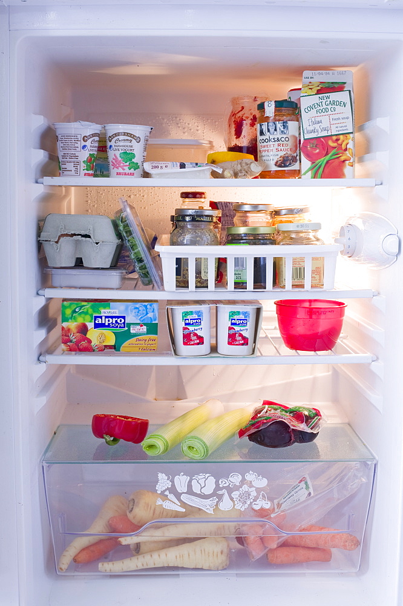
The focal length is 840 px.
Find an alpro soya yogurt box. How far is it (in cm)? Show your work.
Location: (109, 326)
Edges: (62, 325), (157, 326)
Size in pixels = √((157 − 62)² + (326 − 325)²) = 95 px
Real size ≈ 14.4 cm
Distance from the camera = focal length × real size / size in pixels = 840 × 14.4 / 95 = 127.3 cm
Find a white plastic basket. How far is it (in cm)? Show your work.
Location: (250, 257)
Edges: (163, 262), (335, 264)
Size in pixels = √((335 − 163)² + (264 − 262)²) = 172 px
Real size ≈ 24.9 cm
Distance from the camera = focal length × real size / size in pixels = 840 × 24.9 / 172 = 121.6 cm
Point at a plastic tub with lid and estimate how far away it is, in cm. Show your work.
Location: (86, 277)
Edges: (43, 271), (123, 278)
Size in pixels = √((123 − 43)² + (278 − 271)²) = 80 px
Real size ≈ 12.0 cm
Distance from the camera = focal length × real size / size in pixels = 840 × 12.0 / 80 = 126.0 cm
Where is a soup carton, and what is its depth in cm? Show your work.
Location: (327, 124)
Edges: (327, 177), (328, 71)
Size in pixels = √((328 − 327)² + (177 − 71)²) = 106 px
Real size ≈ 15.8 cm
Distance from the camera = focal length × real size / size in pixels = 840 × 15.8 / 106 = 125.2 cm
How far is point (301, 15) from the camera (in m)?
1.147
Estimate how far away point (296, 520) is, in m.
1.295
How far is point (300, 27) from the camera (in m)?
1.149
